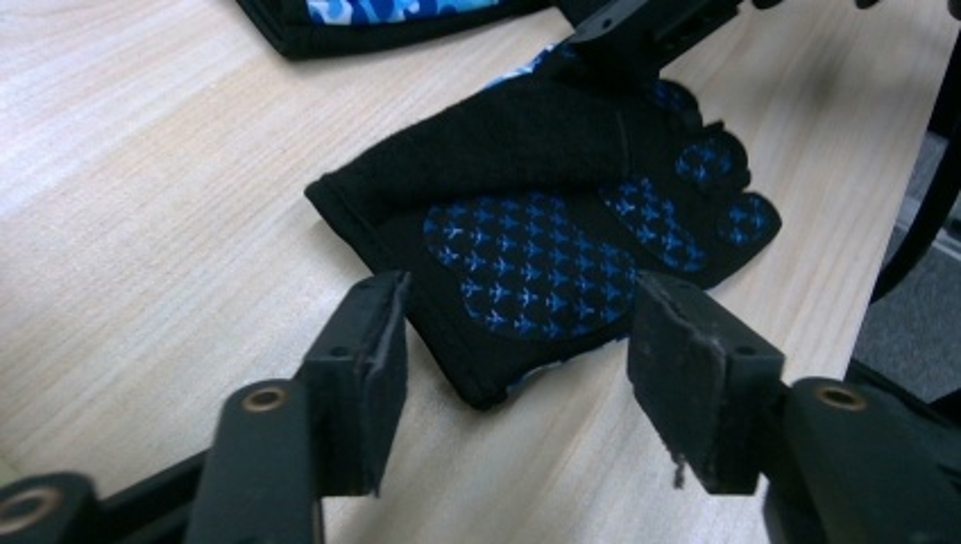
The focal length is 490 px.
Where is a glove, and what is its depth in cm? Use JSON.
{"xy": [565, 187], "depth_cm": 13.2}
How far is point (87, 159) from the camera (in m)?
0.13
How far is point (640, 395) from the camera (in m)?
0.09
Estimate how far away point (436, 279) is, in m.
0.11
